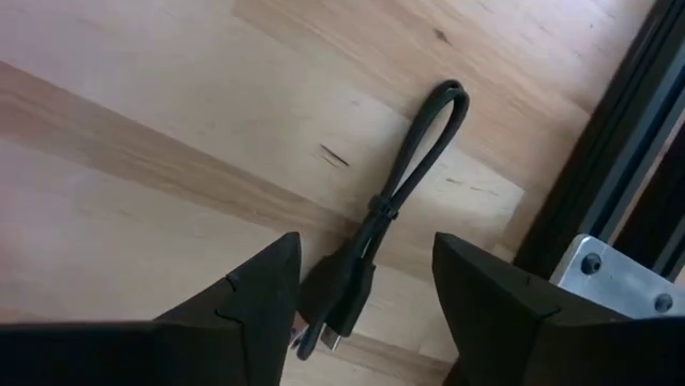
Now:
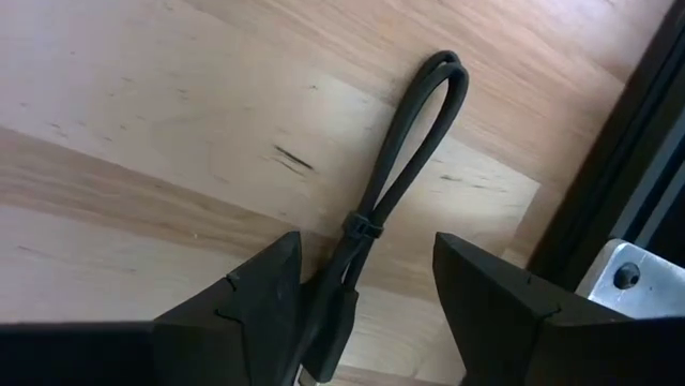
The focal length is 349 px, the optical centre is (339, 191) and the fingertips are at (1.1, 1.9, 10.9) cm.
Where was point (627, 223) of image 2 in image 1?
[593, 220]
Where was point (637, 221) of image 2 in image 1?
[600, 219]
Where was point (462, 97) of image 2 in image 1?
[465, 116]
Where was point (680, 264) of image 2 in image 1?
[632, 255]
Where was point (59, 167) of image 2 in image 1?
[159, 150]
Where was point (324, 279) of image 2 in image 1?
[346, 254]
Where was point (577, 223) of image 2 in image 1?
[554, 222]
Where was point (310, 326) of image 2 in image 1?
[334, 291]
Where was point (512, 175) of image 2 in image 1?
[502, 181]
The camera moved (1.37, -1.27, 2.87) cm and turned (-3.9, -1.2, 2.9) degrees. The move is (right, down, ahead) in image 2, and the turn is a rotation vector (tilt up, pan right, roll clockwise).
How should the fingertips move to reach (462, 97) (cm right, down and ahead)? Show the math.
Match in image 1: (465, 116)
Lens distortion: small, but the point shifts too little to triangulate reliably
Depth ≈ 10.7 cm
Right of the camera = (x - centre x) * depth / focal length = (462 - 339) * 10.7 / 349 = 3.8 cm
Down from the camera = (y - centre y) * depth / focal length = (97 - 191) * 10.7 / 349 = -2.9 cm
From the fingertips = (right, down, depth) - fingertips = (3.8, -2.9, 10.7) - (1.1, 1.9, 10.9) = (2.7, -4.8, -0.2) cm
Would the fingertips close on that exact spot? no
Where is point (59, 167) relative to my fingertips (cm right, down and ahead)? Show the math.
Match in image 1: (159, 150)
Lens distortion: small
With the camera's turn undone = (159, 150) rotated by (3.9, 1.2, -2.9) degrees = (164, 135)
Parallax in x = 164 - 59 = 105 px
Pixels from centre = 164 - 339 = -175 px
Depth = (focal length * move right - pixels from centre * move ahead) / parallax = (349 * 1.37 - (-175) * 2.87) / 105 = (478.13 - (-502.25)) / 105 = 980.38 / 105 = 9.3 cm
Right of the camera = (x - centre x) * depth / focal length = (59 - 339) * 9.3 / 349 = -7.5 cm
Down from the camera = (y - centre y) * depth / focal length = (167 - 191) * 9.3 / 349 = -0.6 cm
From the fingertips = (right, down, depth) - fingertips = (-7.5, -0.6, 9.3) - (1.1, 1.9, 10.9) = (-8.6, -2.5, -1.6) cm
Would the fingertips close on that exact spot? no
